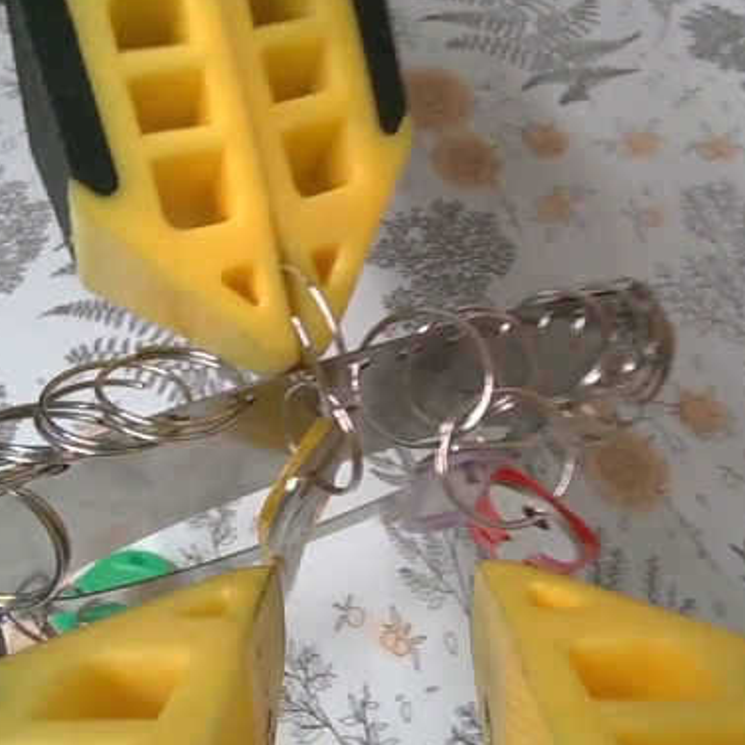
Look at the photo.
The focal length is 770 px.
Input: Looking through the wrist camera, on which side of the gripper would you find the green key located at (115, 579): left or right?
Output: Left
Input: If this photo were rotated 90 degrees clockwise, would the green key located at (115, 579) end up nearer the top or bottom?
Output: Top
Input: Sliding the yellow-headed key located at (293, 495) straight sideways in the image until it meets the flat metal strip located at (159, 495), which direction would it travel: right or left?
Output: Left
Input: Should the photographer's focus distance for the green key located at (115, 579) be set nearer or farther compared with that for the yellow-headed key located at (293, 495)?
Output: Farther
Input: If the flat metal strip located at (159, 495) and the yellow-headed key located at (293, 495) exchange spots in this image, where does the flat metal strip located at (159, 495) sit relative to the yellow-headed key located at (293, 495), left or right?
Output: Right
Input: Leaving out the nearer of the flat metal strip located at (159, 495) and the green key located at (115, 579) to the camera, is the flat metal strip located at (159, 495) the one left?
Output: No
